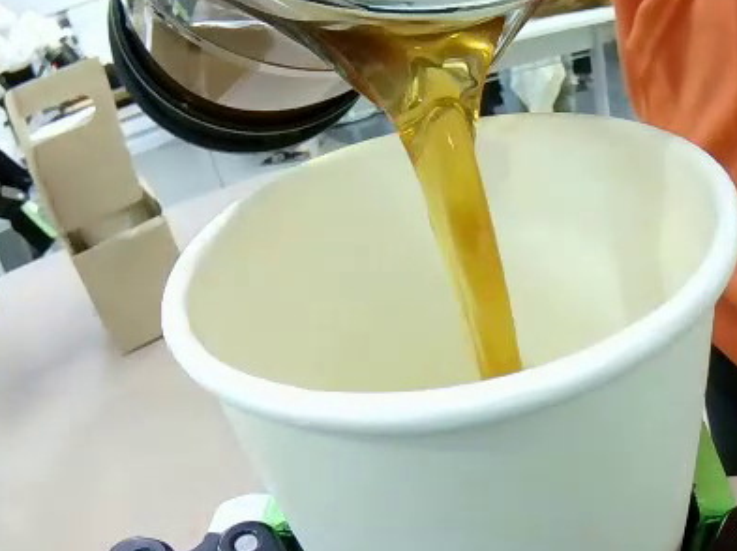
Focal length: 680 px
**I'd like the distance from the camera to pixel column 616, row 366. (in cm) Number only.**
6.5

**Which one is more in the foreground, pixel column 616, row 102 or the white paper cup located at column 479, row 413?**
white paper cup located at column 479, row 413

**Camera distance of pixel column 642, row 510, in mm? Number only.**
80

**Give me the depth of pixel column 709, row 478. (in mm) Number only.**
105

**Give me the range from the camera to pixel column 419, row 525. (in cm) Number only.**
7.6

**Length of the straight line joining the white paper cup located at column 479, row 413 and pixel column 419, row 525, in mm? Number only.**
20

